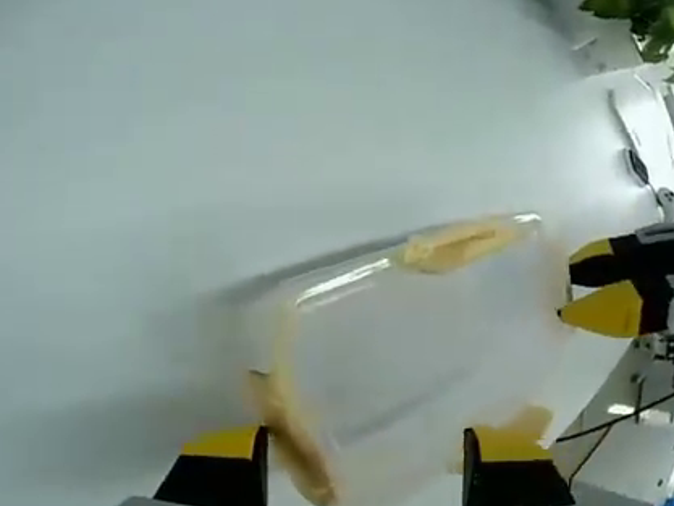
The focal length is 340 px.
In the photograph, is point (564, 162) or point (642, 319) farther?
point (564, 162)

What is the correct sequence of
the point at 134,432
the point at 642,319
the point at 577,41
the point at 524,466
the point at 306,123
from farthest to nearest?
1. the point at 577,41
2. the point at 306,123
3. the point at 134,432
4. the point at 642,319
5. the point at 524,466

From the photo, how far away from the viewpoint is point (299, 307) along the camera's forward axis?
187 mm

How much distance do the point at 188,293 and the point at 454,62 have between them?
279mm

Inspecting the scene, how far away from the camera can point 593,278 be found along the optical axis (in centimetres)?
17.8

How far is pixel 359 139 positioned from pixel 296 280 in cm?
9.8

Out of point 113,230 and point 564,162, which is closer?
point 113,230

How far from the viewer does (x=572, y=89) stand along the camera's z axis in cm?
36.7

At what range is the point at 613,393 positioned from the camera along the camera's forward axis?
6.376ft

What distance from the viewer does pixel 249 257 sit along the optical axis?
7.02 inches

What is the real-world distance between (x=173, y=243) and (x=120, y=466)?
13.0 centimetres

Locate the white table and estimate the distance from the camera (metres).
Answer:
[101, 113], 0.147 metres

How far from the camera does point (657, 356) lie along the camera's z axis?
2.206m

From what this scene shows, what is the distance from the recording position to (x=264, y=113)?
0.614ft

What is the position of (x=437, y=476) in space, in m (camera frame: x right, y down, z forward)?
(0.074, 0.172, 0.215)

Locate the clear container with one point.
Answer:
(400,348)

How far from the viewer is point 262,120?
187 mm

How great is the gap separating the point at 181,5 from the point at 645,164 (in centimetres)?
87.8

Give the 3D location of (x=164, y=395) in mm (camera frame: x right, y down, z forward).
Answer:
(-93, 72, 152)
